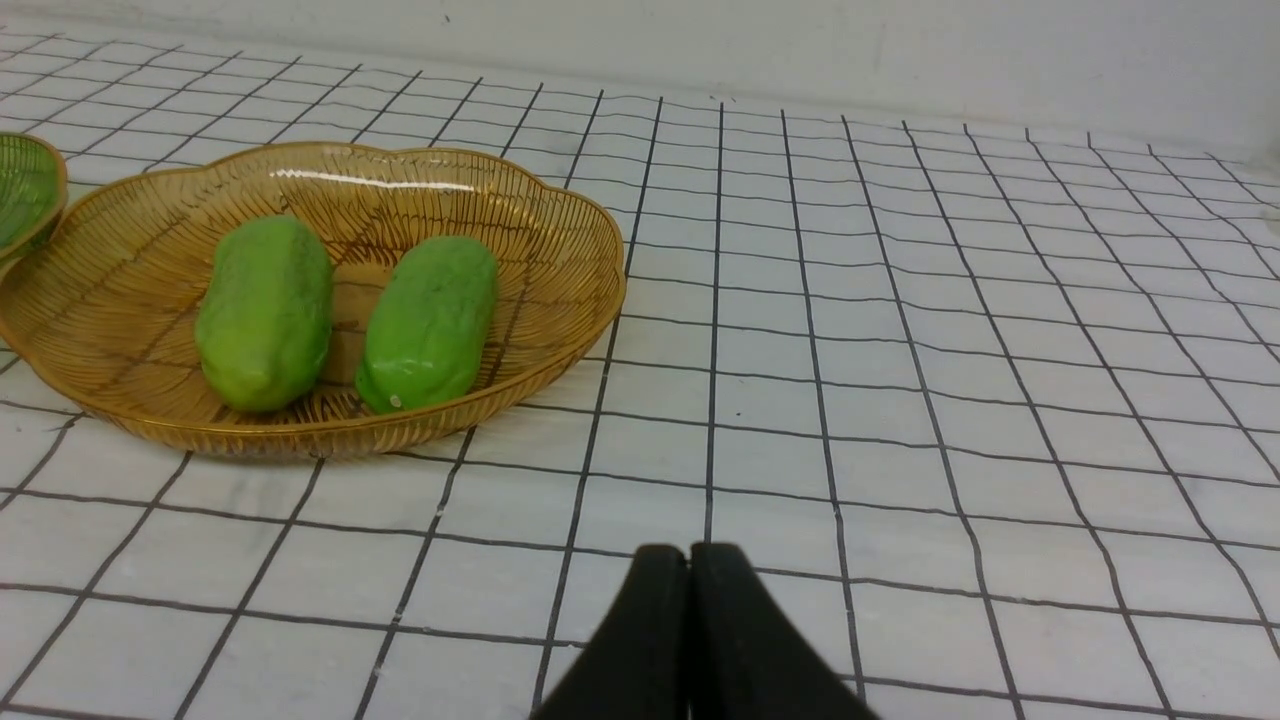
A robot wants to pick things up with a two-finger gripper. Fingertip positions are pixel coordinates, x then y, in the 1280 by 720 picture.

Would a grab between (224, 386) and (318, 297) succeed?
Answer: No

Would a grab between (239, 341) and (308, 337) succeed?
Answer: No

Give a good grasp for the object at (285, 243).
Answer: [[183, 343], [360, 335]]

